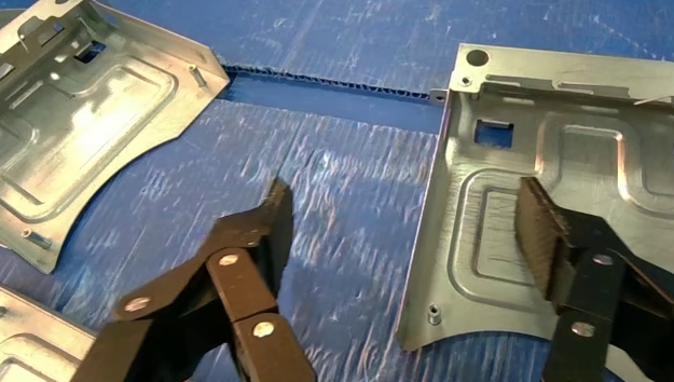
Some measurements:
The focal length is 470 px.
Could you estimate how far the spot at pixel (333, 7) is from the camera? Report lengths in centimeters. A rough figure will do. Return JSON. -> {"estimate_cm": 23}
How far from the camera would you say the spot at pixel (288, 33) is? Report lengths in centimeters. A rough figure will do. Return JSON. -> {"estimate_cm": 23}
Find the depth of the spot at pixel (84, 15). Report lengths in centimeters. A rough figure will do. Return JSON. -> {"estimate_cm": 24}
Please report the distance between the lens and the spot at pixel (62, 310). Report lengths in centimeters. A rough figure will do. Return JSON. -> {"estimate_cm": 18}
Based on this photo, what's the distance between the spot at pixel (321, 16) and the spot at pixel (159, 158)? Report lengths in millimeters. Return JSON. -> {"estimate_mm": 103}
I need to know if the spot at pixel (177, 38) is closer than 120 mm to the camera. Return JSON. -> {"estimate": false}
